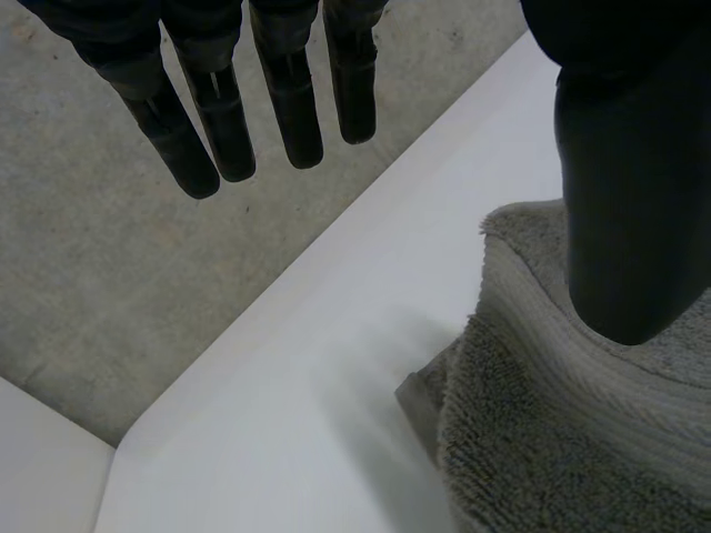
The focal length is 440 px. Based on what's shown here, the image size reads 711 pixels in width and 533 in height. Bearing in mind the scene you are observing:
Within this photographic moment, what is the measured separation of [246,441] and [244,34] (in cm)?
49.7

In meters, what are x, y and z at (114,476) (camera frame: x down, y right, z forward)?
(0.244, -0.285, 0.509)

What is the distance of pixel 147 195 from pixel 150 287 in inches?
4.74

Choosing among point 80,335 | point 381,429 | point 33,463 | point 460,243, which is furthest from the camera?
point 80,335

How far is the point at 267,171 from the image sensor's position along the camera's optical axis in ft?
1.997

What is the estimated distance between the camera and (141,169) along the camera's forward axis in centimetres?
55.2

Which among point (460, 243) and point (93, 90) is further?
point (93, 90)

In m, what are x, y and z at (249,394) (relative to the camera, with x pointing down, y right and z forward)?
(0.119, -0.103, 0.417)

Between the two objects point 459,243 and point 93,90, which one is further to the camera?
point 93,90

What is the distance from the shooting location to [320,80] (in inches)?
24.10

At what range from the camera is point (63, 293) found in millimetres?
545

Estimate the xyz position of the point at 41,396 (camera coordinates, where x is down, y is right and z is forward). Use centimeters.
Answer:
(16.4, -40.6, 55.7)

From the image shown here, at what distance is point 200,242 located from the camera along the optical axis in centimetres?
59.3

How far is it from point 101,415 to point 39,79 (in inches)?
16.85

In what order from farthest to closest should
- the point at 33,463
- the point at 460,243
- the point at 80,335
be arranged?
the point at 80,335 → the point at 33,463 → the point at 460,243

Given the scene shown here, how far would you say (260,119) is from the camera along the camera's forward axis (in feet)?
1.944

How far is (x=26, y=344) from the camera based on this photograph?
1.773 feet

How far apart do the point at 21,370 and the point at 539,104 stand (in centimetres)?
69.6

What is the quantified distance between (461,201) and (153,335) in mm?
444

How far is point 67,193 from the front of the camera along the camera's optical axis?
1.730ft

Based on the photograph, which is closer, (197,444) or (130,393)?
(197,444)

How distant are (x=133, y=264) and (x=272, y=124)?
26.3 cm

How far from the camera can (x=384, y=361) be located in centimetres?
31.2
